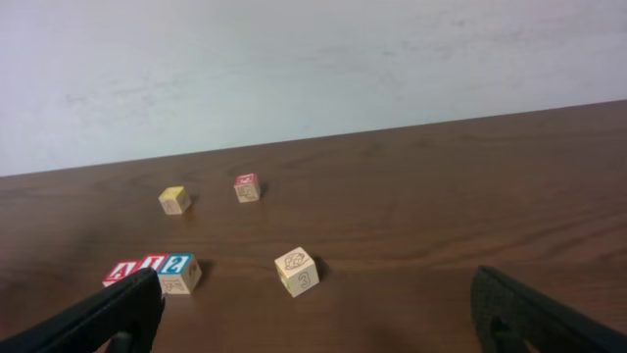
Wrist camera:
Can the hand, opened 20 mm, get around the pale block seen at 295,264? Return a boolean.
False
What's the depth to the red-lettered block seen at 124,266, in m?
0.348
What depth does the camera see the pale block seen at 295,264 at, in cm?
30.3
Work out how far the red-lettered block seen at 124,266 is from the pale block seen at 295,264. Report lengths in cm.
19.6
